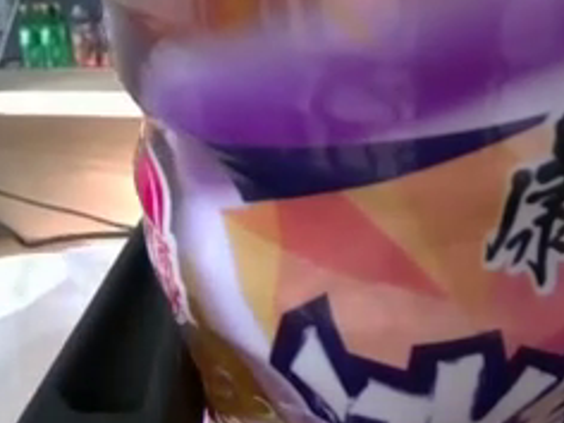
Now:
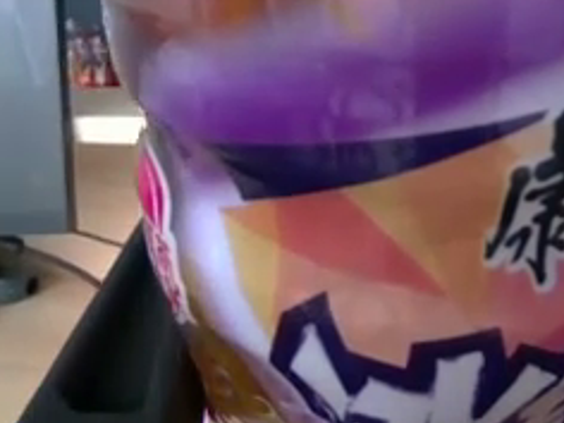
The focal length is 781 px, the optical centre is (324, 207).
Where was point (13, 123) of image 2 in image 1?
out of view
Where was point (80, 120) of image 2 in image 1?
out of view
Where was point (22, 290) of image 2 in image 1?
out of view
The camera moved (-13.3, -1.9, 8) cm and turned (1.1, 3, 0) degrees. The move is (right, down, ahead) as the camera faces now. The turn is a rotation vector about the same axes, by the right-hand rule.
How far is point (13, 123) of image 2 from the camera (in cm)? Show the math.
In image 1: out of view, so can't triangulate
Depth by eye ≈ 53.0 cm
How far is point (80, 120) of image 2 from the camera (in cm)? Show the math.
In image 1: out of view, so can't triangulate
Depth by eye ≈ 53.8 cm
